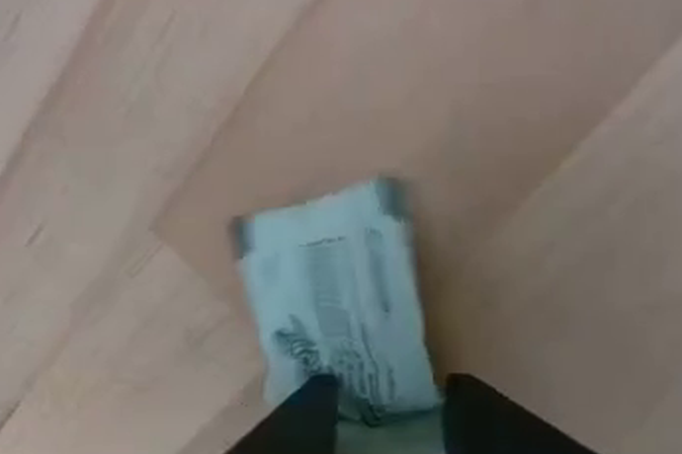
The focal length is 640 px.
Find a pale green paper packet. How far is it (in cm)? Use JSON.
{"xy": [327, 257], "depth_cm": 10.7}
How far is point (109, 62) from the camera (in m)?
0.119
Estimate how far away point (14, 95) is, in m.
0.125
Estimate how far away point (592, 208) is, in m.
0.105
